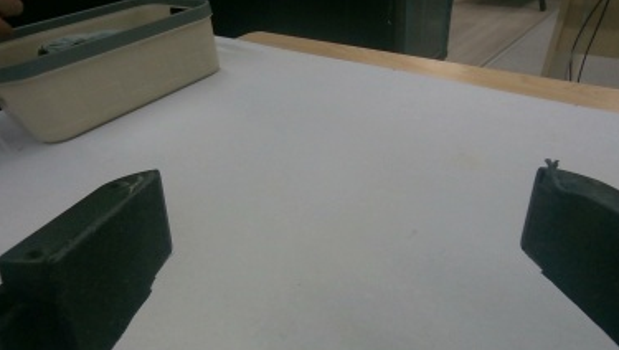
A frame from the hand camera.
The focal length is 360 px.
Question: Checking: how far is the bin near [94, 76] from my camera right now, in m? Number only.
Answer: 0.397

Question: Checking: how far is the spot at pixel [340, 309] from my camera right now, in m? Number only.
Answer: 0.198

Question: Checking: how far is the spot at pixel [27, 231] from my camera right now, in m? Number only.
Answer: 0.288

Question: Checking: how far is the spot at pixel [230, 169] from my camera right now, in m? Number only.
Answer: 0.323

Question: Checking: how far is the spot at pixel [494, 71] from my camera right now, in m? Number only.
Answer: 0.462

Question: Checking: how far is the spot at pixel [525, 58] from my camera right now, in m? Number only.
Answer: 2.126

